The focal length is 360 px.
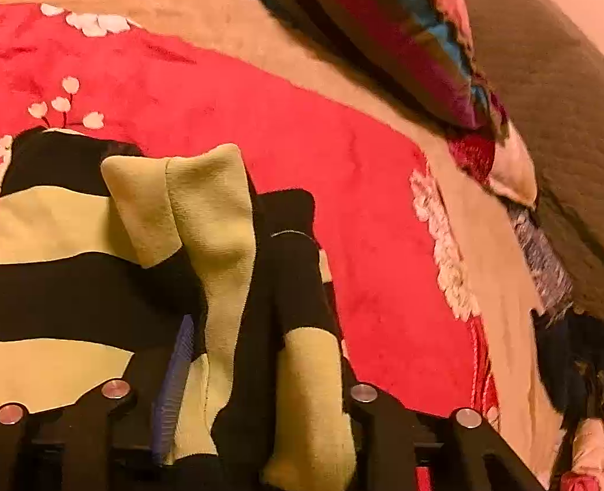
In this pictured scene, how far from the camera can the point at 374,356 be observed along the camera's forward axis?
30.6 cm

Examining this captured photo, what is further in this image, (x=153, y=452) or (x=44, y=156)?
(x=44, y=156)

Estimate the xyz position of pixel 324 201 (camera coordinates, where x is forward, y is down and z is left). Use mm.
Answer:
(356, -44, -23)

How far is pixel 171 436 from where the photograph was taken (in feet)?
0.22

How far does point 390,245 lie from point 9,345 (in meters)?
0.36

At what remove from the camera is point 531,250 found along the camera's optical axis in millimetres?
792

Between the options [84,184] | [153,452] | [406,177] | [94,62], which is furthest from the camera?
[406,177]

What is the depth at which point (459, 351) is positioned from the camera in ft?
1.29

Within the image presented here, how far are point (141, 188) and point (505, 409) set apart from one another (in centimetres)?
54.6

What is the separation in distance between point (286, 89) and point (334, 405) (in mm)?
407

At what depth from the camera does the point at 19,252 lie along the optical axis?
12.5cm

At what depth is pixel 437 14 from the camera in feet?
1.64

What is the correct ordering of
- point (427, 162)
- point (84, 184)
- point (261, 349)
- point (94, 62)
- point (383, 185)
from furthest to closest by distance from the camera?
point (427, 162), point (383, 185), point (94, 62), point (84, 184), point (261, 349)

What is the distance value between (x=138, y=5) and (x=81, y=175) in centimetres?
36.3

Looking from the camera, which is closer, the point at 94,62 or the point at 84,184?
the point at 84,184

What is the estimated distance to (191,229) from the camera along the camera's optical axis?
0.395ft

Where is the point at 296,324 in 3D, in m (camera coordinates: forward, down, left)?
(0.099, 0.022, 0.001)

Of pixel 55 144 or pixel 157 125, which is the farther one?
pixel 157 125

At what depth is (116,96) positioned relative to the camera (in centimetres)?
25.5

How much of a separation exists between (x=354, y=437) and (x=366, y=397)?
0.01m

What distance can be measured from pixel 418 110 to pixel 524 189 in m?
0.40

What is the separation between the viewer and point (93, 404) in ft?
0.21

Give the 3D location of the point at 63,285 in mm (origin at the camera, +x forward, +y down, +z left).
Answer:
(125, 18, 100)
